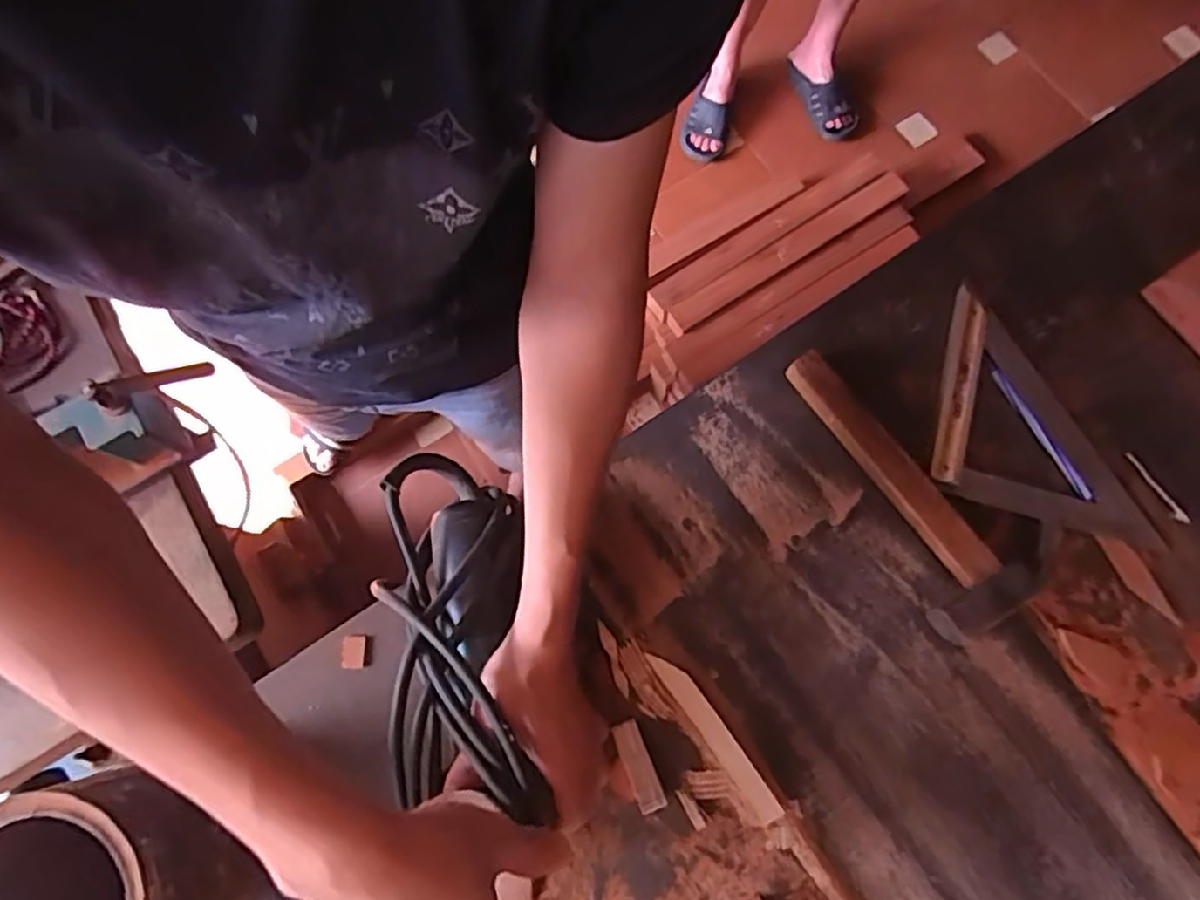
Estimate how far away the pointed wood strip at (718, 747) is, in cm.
52.3
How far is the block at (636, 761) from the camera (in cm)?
50.9
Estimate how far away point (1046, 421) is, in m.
0.564
